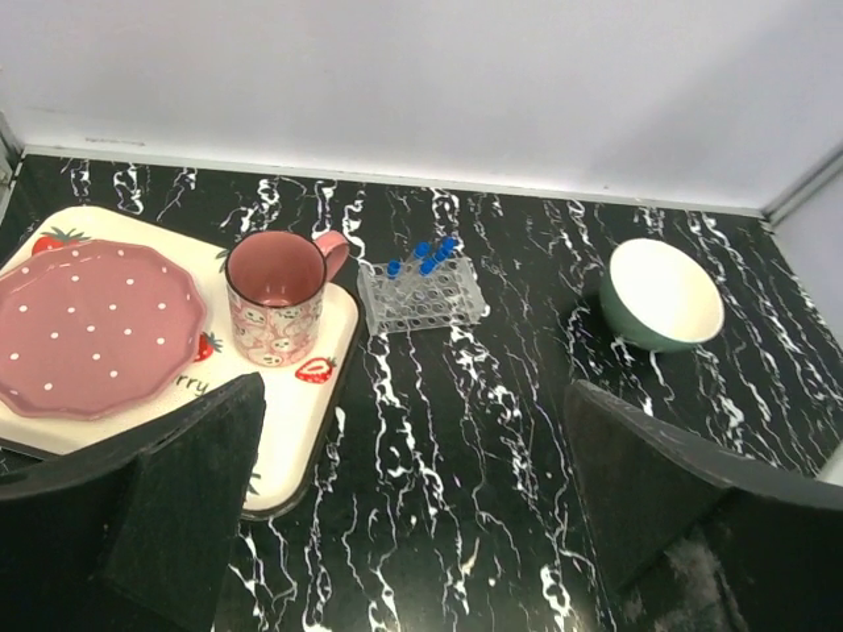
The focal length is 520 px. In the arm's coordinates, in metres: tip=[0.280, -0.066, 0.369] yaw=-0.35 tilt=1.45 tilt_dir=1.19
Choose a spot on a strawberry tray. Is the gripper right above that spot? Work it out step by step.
Strawberry tray: at (297, 454)
Going straight down, the gripper lands at: (318, 563)
Offset right in the picture ≈ -0.031 m
Offset up in the picture ≈ 0.092 m
Picture right, in the arm's axes = (cos(yaw), sin(yaw)) = (cos(-0.35), sin(-0.35)) = (0.939, -0.343)
Picture up, in the arm's axes = (-sin(yaw), cos(yaw)) = (0.343, 0.939)
Move = offset right × picture right + offset up × picture up = -0.031 × (0.939, -0.343) + 0.092 × (0.343, 0.939) = (0.002, 0.097) m
New position = tip + move = (0.280, -0.066) + (0.002, 0.097) = (0.282, 0.031) m
Distance to move = √(0.002² + 0.097²) = 0.097 m
Lined up (within 0.02 m)? 0.097 ≥ 0.02, so no
